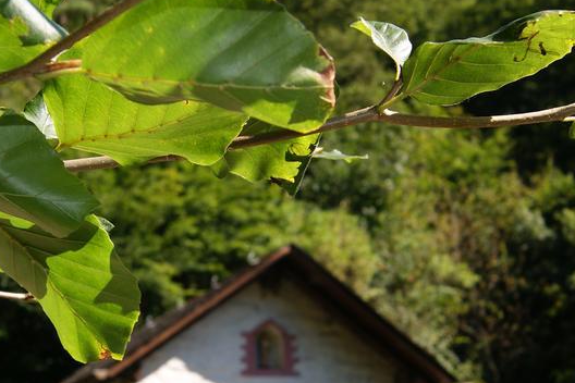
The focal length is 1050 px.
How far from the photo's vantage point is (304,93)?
0.53m

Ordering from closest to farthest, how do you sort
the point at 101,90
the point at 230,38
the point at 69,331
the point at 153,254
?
the point at 230,38
the point at 101,90
the point at 69,331
the point at 153,254

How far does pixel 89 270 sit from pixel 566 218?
68.8ft

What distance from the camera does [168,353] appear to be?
11.4 m

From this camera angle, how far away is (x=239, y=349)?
11771 millimetres

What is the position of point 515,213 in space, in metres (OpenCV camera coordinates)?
(4.55, 0.47, 21.45)

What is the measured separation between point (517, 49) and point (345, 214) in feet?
70.8

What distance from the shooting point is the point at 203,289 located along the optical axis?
20.7 m

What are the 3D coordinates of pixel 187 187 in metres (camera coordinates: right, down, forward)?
(-1.98, -0.07, 20.83)

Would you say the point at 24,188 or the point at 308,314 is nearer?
the point at 24,188

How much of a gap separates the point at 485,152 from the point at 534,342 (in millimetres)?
6078

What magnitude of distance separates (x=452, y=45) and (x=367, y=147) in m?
24.1

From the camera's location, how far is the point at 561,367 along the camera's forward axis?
20.3 meters

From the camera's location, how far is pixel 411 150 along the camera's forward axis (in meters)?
24.4

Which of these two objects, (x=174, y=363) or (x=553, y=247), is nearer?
(x=174, y=363)

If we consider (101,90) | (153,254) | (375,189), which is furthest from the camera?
(375,189)

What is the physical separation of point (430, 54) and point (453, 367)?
19058mm

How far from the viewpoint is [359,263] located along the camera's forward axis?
19.0 m

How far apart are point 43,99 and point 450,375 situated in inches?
458

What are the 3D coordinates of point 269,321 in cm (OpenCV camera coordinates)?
(-20, 148, 1192)

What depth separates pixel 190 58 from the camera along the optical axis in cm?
53

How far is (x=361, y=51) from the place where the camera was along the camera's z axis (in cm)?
3084

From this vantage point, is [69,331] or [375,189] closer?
[69,331]
